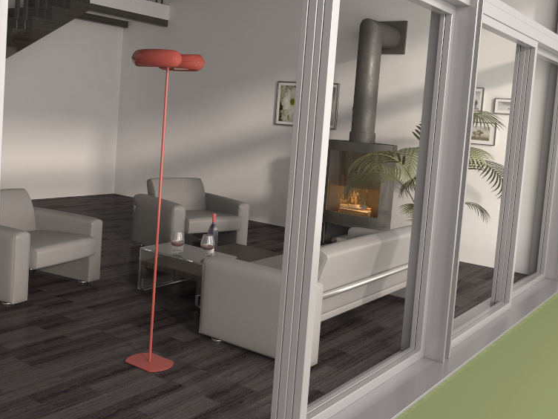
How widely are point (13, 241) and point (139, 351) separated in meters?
1.29

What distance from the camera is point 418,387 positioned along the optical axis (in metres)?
3.82

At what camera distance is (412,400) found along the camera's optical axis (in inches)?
143

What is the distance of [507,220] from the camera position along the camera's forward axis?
18.2 feet

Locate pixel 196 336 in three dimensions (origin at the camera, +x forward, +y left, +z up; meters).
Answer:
(4.37, 0.54, -0.83)

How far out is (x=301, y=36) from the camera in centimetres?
277

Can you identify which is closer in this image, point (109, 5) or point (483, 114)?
point (483, 114)

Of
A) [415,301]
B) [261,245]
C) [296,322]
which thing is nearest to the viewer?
[296,322]

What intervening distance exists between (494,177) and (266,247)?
256 centimetres

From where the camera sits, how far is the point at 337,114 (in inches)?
324

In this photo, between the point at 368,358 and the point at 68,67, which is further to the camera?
the point at 68,67

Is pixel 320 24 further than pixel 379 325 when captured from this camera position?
No

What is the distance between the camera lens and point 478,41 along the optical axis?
4.04m

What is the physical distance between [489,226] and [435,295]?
11.0 ft

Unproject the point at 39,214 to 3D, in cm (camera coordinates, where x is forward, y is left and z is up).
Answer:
(545, 201, -4)

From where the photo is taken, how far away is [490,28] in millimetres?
4425

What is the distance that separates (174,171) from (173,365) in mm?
6287

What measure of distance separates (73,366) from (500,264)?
356 cm

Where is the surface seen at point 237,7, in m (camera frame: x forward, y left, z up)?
(8.97, 0.57, 2.82)

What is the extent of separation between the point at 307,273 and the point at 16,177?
24.3 ft

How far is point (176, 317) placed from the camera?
4.72m

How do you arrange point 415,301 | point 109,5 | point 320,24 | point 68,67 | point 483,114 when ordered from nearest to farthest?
point 320,24
point 415,301
point 483,114
point 109,5
point 68,67

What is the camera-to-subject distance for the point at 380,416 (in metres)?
3.41
